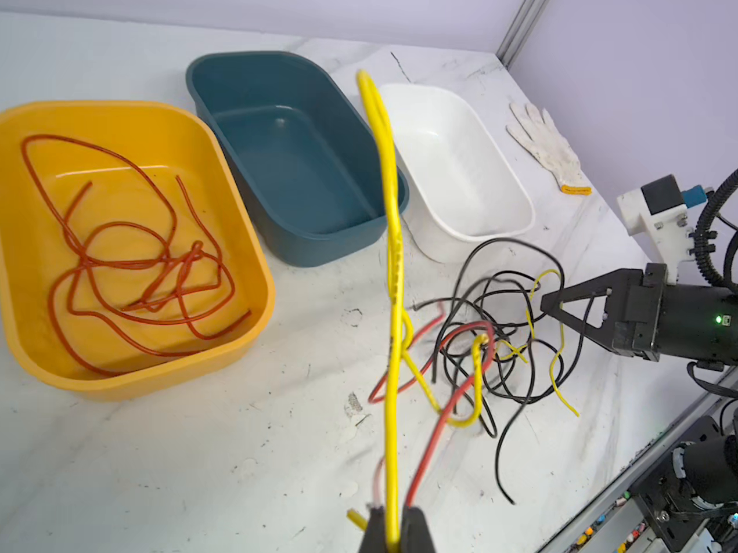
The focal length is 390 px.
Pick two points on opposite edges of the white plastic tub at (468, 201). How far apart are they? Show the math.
Physical span ~ 22.4 cm
Edge pixels: (408, 84), (482, 241)
Span in the image = sqrt((482 - 408)**2 + (241 - 84)**2) = 174 px
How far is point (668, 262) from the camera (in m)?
0.334
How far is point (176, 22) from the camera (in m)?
0.540
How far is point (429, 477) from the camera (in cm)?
35.8
